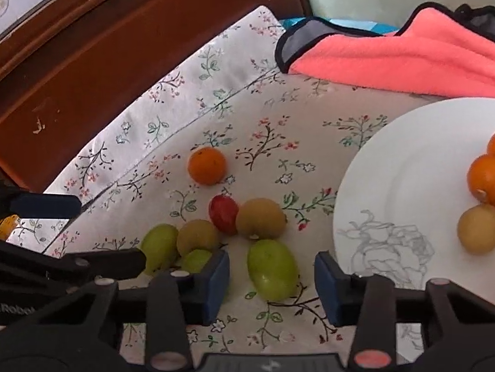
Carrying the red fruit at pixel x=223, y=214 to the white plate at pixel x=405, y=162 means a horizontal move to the right in the frame.
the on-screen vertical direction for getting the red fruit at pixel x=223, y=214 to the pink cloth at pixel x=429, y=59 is up
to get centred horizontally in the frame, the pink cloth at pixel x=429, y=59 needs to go left.
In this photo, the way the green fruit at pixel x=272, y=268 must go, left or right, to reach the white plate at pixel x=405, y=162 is right.
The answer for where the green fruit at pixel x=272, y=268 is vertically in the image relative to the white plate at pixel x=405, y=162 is down.
